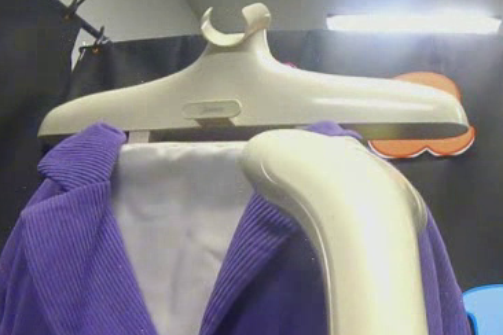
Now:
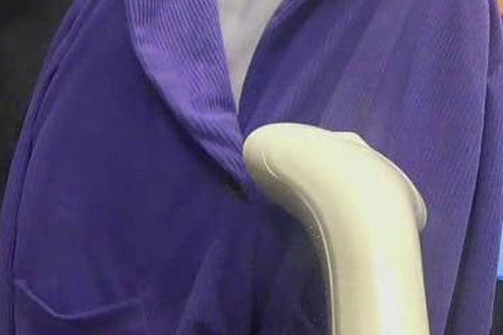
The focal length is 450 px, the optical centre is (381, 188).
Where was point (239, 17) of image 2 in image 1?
[170, 309]
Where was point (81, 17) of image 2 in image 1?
[11, 303]
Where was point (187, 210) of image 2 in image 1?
out of view
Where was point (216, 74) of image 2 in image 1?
out of view
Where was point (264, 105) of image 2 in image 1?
out of view
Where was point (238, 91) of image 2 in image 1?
out of view
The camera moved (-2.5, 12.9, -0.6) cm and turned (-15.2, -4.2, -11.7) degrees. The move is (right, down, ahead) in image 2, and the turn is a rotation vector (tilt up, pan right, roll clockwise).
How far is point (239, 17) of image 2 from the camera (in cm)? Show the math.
In image 1: (170, 309)
Lens distortion: too large to triangulate
Depth by eye ≈ 28.8 cm
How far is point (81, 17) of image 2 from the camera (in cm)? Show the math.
In image 1: (11, 303)
Lens distortion: too large to triangulate
Depth by eye ≈ 26.9 cm
